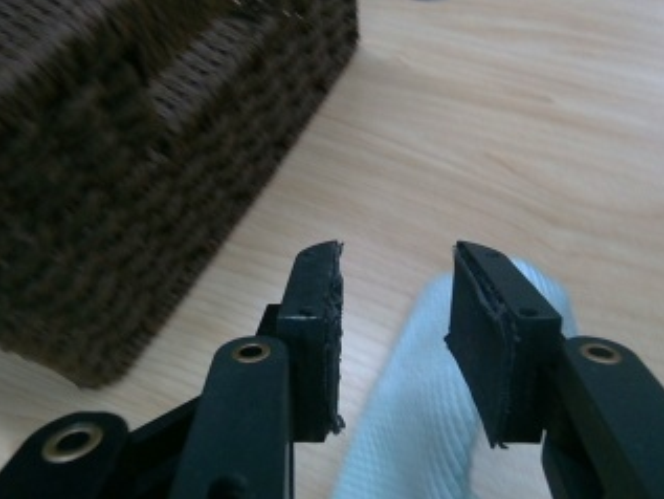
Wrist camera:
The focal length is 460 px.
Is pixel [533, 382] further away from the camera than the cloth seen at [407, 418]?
no
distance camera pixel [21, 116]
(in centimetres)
13 centimetres
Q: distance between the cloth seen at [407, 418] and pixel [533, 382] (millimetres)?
112 millimetres
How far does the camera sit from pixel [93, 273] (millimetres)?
172 millimetres
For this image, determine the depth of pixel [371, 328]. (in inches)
8 inches
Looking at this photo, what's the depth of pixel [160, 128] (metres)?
0.18 metres
